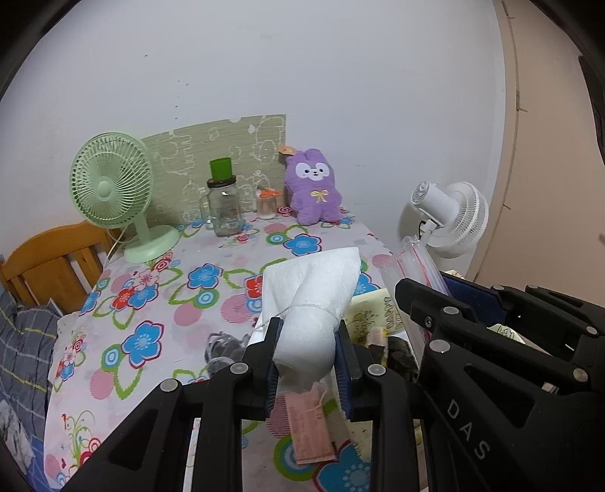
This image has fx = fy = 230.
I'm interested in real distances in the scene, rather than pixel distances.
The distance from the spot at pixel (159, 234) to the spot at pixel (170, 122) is 31.3 centimetres.
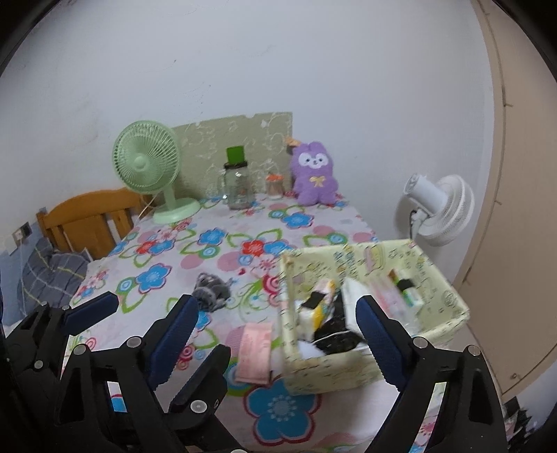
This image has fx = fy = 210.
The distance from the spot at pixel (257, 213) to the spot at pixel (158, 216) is 32.8 centimetres.
